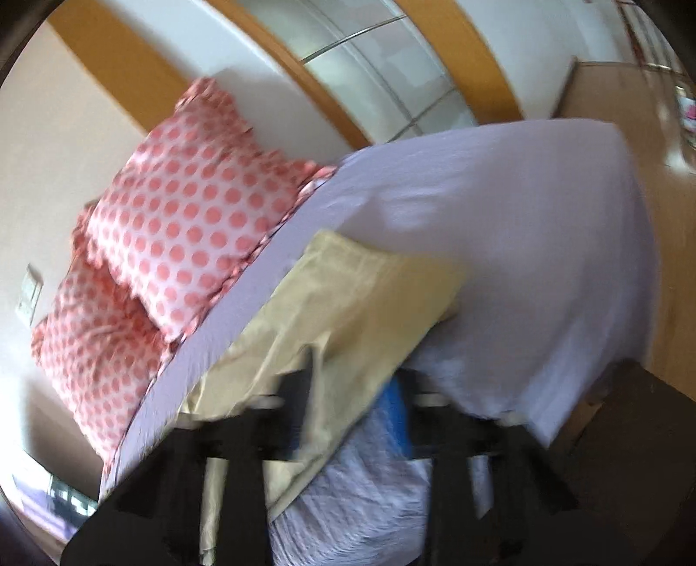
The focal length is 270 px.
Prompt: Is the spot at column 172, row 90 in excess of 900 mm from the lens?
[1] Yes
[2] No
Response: [2] No

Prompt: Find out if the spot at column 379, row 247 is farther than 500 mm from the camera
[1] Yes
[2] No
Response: [2] No

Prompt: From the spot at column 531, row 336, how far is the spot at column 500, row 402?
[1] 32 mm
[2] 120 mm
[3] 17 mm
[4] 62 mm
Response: [1] 32 mm

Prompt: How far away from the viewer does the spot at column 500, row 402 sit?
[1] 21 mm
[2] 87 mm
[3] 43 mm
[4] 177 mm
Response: [2] 87 mm

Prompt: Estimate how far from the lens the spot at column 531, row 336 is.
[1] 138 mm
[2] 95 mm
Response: [2] 95 mm

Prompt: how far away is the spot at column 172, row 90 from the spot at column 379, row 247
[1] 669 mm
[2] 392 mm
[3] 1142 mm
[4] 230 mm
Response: [1] 669 mm

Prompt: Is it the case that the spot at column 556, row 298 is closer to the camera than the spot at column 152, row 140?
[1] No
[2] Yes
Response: [2] Yes

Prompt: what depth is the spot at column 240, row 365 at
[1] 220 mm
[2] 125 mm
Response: [1] 220 mm

